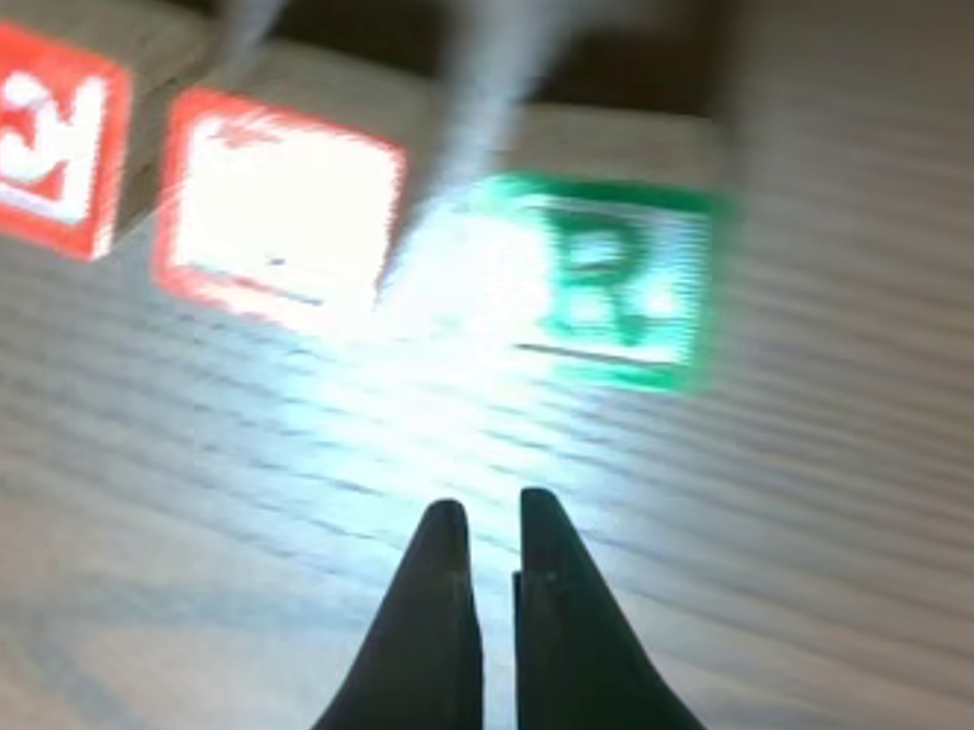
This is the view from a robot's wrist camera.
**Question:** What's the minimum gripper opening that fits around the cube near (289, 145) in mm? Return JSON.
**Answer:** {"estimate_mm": 31}

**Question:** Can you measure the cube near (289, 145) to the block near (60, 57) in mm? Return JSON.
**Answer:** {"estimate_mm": 32}

